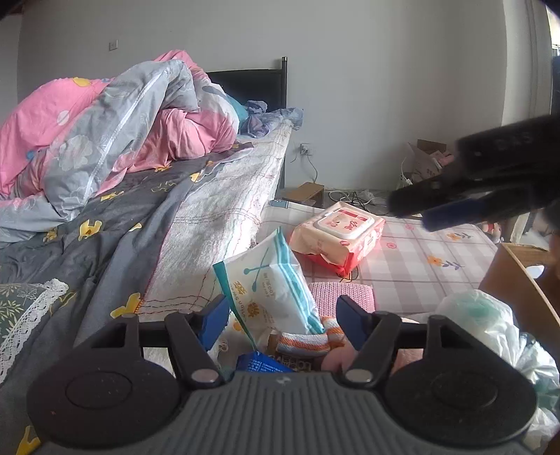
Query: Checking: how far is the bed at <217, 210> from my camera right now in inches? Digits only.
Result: 19.7
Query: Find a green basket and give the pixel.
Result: no green basket visible
